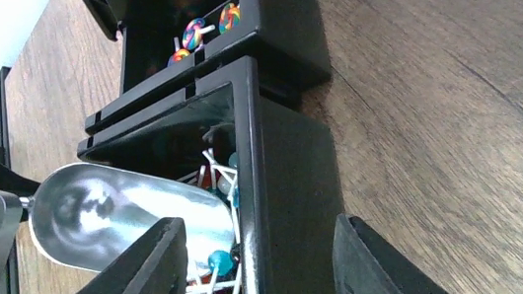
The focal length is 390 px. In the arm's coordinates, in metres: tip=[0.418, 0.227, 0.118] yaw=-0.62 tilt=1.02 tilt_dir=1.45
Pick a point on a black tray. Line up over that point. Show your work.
Black tray: at (291, 203)
Spot straight below the gripper: (405, 251)
Gap right in the image ≈ -0.024 m
Gap up in the image ≈ 0.016 m
Image right, in the arm's axes = (cos(yaw), sin(yaw)) = (cos(-0.62), sin(-0.62)) = (0.814, -0.581)
Image up, in the arm's axes = (-sin(yaw), cos(yaw)) = (0.581, 0.814)
Move = gap right × image right + gap up × image up = -0.024 × (0.814, -0.581) + 0.016 × (0.581, 0.814) = (-0.010, 0.027) m
Target = tip + move = (0.418, 0.227) + (-0.010, 0.027) = (0.408, 0.254) m
Distance to move = √((-0.010)² + 0.027²) = 0.029 m
Lined up before moving (within 0.02 m)? 0.029 ≥ 0.02, so no
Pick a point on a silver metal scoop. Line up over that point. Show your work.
Silver metal scoop: at (90, 209)
Spot straight below the gripper: (405, 251)
Gap right in the image ≈ -0.169 m
Gap up in the image ≈ 0.025 m
Image right, in the arm's axes = (cos(yaw), sin(yaw)) = (cos(-0.62), sin(-0.62)) = (0.814, -0.581)
Image up, in the arm's axes = (-sin(yaw), cos(yaw)) = (0.581, 0.814)
Move = gap right × image right + gap up × image up = -0.169 × (0.814, -0.581) + 0.025 × (0.581, 0.814) = (-0.123, 0.119) m
Target = tip + move = (0.418, 0.227) + (-0.123, 0.119) = (0.295, 0.346) m
Distance to move = √((-0.123)² + 0.119²) = 0.171 m
Lined up before moving (within 0.02 m)? 0.171 ≥ 0.02, so no
